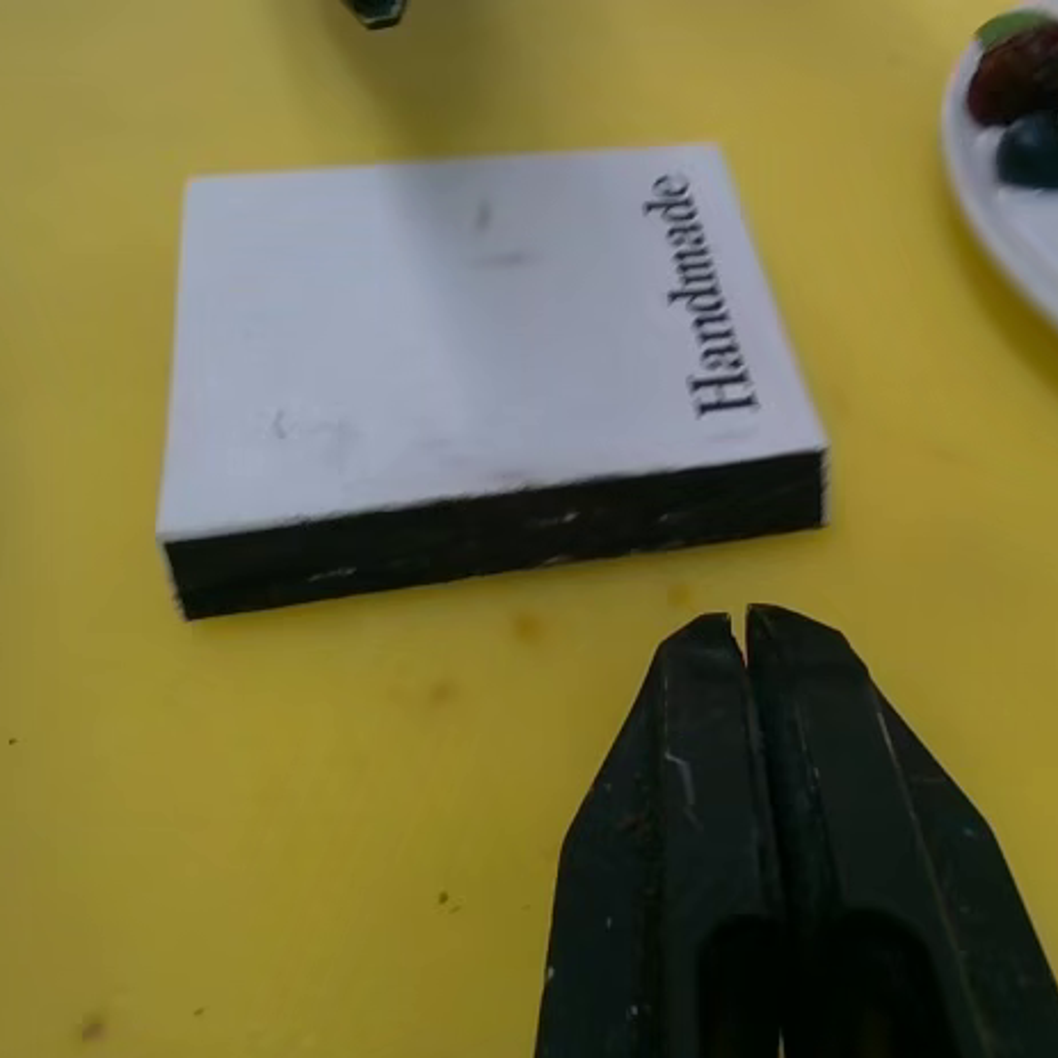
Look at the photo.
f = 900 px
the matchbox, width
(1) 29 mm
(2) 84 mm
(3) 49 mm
2
